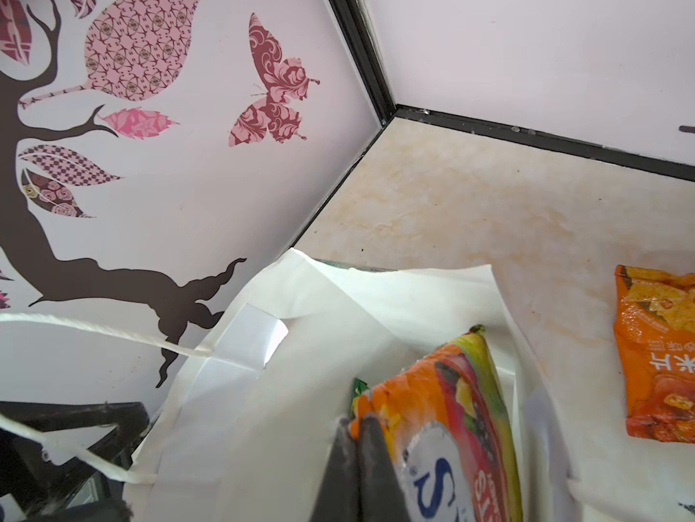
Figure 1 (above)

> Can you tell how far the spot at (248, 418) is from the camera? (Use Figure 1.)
22.4 cm
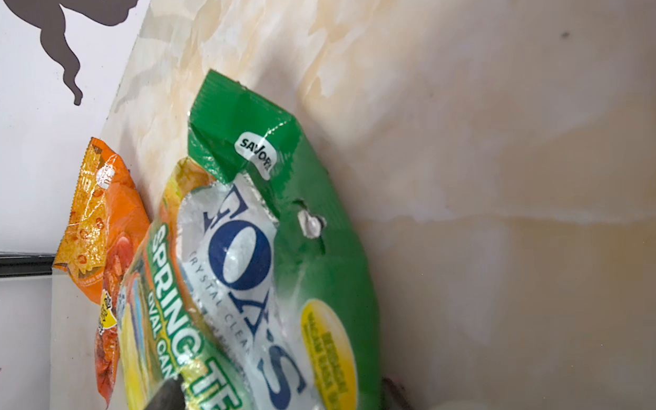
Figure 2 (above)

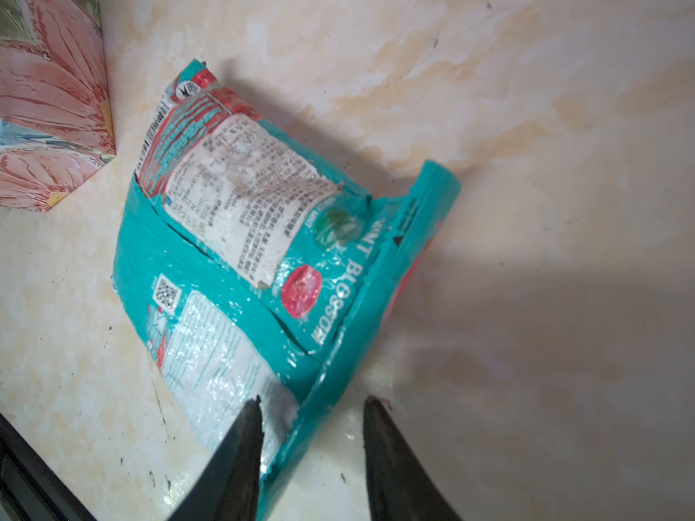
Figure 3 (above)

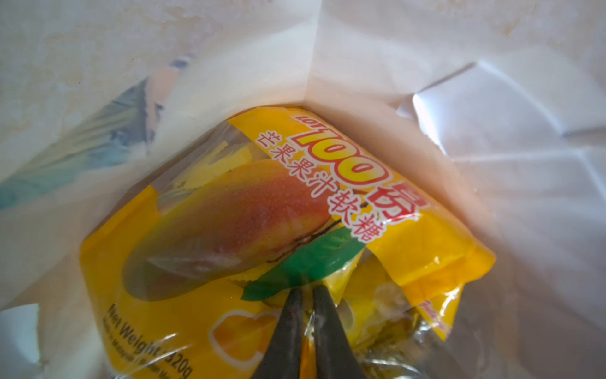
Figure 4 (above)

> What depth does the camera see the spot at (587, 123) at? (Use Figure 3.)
9.3 cm
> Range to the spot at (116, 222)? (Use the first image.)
45.4 cm
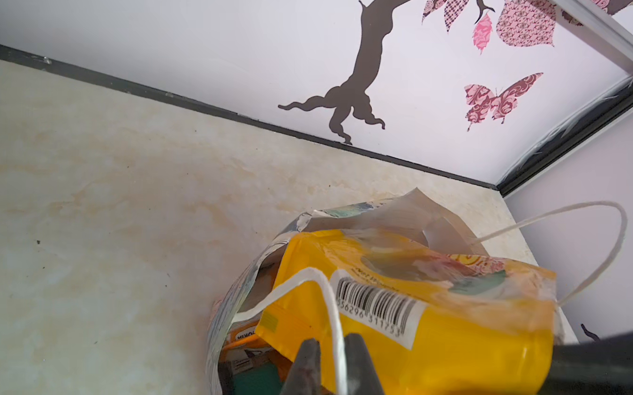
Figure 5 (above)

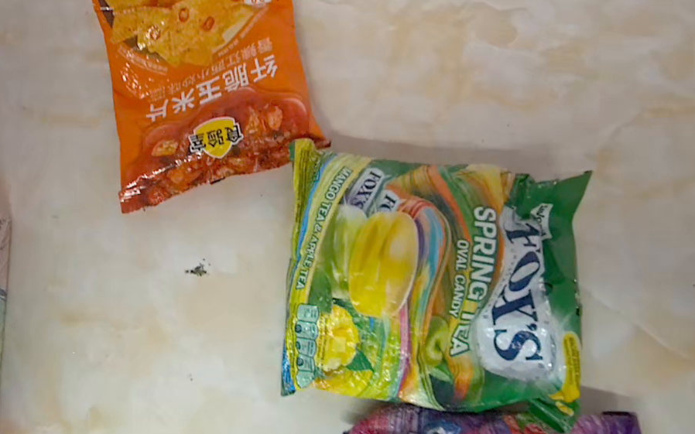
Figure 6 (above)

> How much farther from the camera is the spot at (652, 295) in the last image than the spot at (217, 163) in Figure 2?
20.1 cm
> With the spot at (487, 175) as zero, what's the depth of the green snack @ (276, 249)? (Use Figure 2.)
2.0 cm
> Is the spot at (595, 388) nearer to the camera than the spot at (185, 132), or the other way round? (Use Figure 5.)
The spot at (595, 388)
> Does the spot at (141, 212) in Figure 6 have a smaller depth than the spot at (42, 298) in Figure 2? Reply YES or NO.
YES
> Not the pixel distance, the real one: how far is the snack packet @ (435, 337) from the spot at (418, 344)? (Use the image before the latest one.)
0.7 cm
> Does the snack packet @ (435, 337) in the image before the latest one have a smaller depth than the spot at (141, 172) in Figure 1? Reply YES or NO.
YES
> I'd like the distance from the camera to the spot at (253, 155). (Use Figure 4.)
12.7 cm
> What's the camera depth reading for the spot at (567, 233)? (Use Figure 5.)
79.8 cm
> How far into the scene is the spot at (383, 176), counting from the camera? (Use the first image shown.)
56.7 cm
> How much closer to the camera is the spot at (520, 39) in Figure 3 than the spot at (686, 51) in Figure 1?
21.1 cm
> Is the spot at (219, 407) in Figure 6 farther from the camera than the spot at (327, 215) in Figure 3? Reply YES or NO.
YES
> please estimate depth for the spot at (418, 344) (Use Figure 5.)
12.3 cm
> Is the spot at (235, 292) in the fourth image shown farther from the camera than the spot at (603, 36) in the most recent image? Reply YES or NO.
NO
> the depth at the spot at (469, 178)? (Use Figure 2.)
8.8 cm
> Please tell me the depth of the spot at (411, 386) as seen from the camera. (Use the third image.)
11.0 cm
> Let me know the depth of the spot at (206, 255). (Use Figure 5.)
43.7 cm
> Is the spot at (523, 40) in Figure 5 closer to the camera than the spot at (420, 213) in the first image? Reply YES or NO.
NO
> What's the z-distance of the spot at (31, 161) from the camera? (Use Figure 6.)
32.2 cm
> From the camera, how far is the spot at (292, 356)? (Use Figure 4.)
6.1 cm
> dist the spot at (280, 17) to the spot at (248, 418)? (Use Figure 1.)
51.1 cm
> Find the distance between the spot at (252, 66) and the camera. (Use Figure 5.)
55.8 cm
